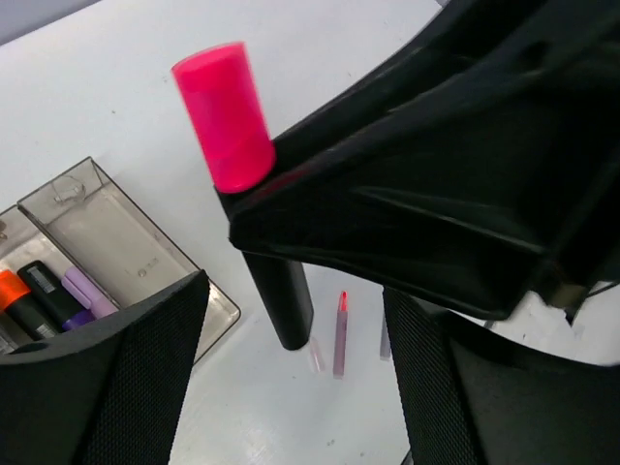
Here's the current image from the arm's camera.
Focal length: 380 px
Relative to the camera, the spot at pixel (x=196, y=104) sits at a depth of 8.6 centimetres.
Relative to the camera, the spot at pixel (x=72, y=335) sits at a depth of 8.6 centimetres.
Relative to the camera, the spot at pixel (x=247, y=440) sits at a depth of 40.5 centimetres.
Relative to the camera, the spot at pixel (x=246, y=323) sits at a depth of 44.2 centimetres.
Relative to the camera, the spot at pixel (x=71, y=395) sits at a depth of 6.7 centimetres.
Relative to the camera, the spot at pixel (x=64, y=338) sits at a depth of 8.3 centimetres.
